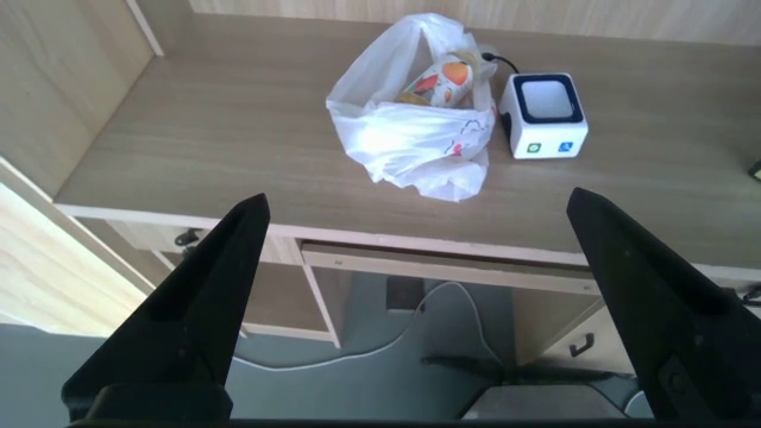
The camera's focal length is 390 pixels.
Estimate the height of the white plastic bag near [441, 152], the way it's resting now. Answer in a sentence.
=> As it sits, the white plastic bag near [441, 152] is 13.1 cm tall.
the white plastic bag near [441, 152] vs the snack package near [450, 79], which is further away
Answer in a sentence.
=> Of the white plastic bag near [441, 152] and the snack package near [450, 79], the more remote from the camera is the snack package.
